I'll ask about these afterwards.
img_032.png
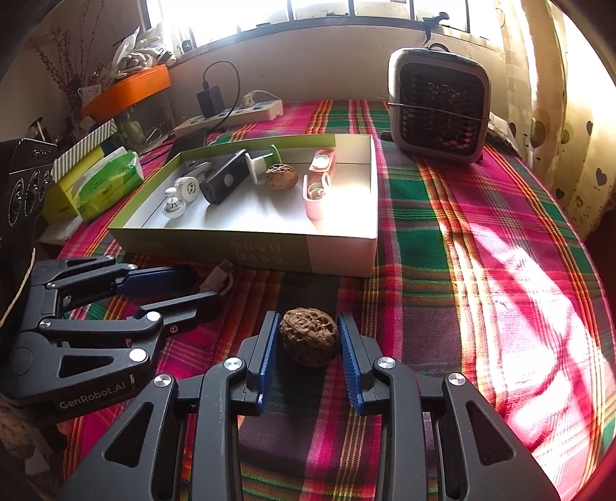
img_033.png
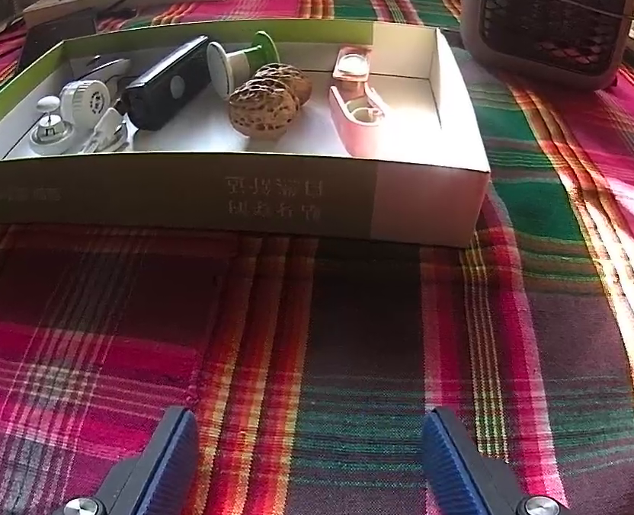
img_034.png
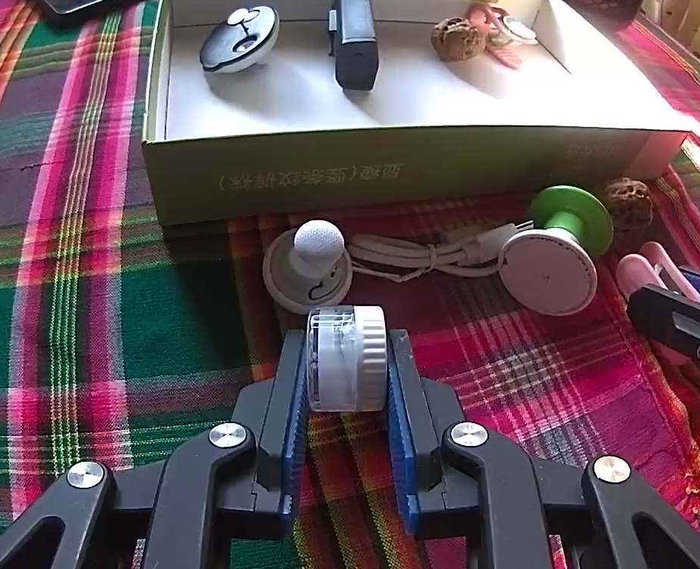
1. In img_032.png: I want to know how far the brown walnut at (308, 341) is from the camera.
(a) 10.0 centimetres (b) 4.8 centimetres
(a)
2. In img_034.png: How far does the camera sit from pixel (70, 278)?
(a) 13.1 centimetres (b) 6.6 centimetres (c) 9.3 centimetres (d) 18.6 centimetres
(a)
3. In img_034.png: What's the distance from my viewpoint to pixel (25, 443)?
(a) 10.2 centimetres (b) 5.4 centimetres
(a)
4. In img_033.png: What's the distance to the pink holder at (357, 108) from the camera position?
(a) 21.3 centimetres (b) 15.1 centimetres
(a)
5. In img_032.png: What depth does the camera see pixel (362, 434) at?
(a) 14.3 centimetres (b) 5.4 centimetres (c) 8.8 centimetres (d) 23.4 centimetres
(c)
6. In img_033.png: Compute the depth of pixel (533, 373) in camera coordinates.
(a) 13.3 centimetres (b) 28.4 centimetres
(a)
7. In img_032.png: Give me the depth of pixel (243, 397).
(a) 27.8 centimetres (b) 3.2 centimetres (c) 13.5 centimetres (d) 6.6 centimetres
(d)
